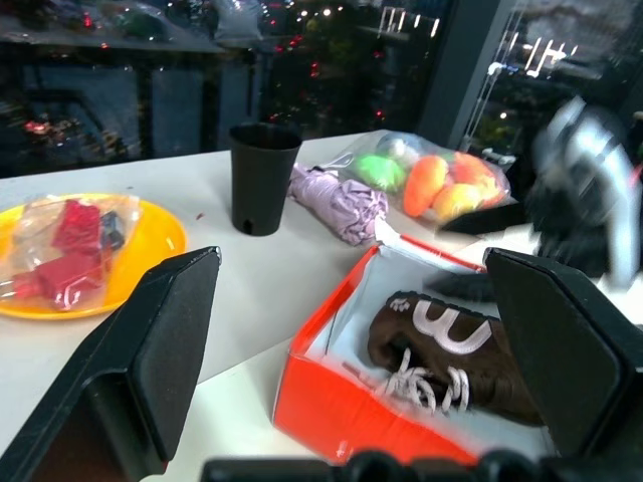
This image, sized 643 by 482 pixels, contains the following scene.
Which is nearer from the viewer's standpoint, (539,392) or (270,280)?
(539,392)

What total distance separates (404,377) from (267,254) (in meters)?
0.215

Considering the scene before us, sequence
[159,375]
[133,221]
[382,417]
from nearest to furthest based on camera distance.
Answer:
[159,375] < [382,417] < [133,221]

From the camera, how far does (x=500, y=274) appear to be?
0.099m

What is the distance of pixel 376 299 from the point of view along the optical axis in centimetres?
33.1

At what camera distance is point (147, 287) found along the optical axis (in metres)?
0.074

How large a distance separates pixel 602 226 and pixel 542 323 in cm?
15.0

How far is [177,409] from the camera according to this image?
0.073m

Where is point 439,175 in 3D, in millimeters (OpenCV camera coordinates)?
(156, -88, 527)

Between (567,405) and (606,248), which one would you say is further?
(606,248)

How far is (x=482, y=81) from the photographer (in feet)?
3.832

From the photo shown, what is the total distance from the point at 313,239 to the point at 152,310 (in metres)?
0.395

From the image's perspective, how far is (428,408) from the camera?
0.247 m

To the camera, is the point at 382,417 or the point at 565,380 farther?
the point at 382,417

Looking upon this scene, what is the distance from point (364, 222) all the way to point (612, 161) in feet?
0.881

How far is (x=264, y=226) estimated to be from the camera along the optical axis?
1.434 ft

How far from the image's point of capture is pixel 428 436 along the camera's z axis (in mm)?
185

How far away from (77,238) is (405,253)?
0.888 ft

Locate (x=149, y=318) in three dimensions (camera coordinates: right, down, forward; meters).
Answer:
(-0.029, 0.013, 0.066)

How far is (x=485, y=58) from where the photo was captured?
1121 mm

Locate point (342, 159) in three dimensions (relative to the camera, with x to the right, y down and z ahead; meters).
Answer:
(0.029, -0.118, 0.572)

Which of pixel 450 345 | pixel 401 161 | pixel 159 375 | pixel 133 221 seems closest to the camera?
pixel 159 375
